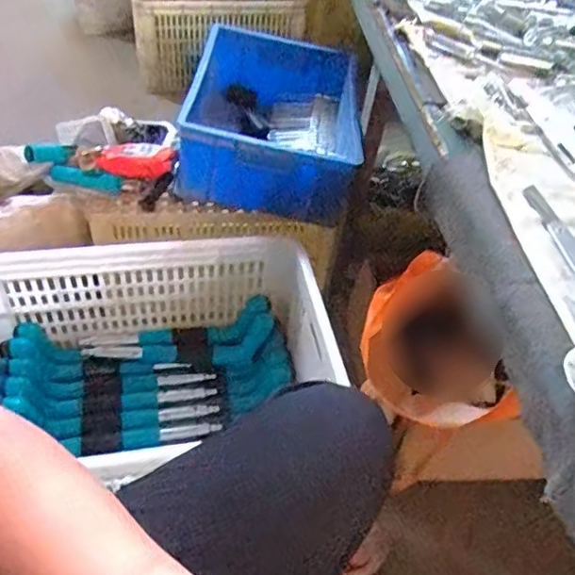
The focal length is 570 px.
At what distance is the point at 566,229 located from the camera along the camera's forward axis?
0.56 m

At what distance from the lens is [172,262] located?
3.054 ft

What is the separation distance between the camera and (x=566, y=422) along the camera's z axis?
405 mm

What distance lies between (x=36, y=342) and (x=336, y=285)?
551 mm

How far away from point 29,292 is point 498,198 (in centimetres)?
71.1

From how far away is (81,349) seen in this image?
100.2 cm

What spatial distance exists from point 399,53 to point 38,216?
2.159 feet

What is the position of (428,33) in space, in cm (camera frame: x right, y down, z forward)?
(20.3, -36.6, 82.6)

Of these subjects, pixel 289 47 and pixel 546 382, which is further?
pixel 289 47

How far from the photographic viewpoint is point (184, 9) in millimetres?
1593

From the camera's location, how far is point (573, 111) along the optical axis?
0.75 m

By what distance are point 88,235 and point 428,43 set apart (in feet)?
2.14

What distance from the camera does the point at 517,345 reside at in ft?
1.53

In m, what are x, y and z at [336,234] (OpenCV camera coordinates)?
(0.092, -0.099, 1.061)

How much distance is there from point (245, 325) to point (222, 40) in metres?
0.55

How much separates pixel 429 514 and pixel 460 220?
58.9 cm

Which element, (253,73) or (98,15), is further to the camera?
(98,15)

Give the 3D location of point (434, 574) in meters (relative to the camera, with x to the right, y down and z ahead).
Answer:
(0.236, 0.463, 0.924)

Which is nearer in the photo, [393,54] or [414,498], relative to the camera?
[393,54]

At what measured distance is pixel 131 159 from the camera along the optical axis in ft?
3.17

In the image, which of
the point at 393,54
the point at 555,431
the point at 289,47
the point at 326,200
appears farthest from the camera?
the point at 289,47

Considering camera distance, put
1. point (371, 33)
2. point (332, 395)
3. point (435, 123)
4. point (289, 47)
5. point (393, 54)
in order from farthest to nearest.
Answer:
point (289, 47), point (371, 33), point (393, 54), point (435, 123), point (332, 395)

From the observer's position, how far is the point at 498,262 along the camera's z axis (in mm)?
525
